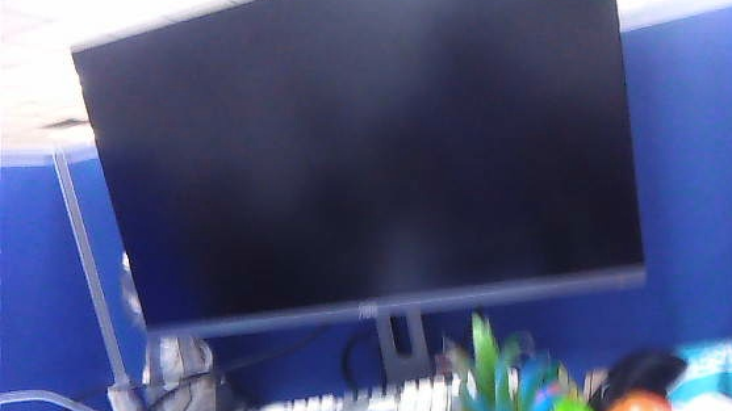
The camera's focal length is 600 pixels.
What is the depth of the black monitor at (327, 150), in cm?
69.4
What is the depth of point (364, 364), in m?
0.878
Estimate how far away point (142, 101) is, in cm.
70.0
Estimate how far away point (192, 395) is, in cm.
83.4
